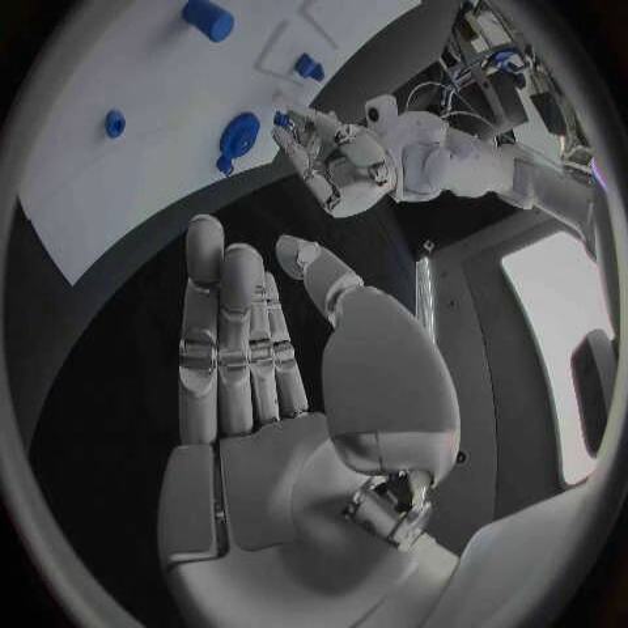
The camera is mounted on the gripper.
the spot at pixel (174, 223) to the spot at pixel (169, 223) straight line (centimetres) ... 1.2
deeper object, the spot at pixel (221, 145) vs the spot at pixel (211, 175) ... spot at pixel (211, 175)
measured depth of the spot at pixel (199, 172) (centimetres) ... 18.4
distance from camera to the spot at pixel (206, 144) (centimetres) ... 15.4
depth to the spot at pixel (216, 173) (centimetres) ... 21.9
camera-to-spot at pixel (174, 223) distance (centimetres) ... 23.9
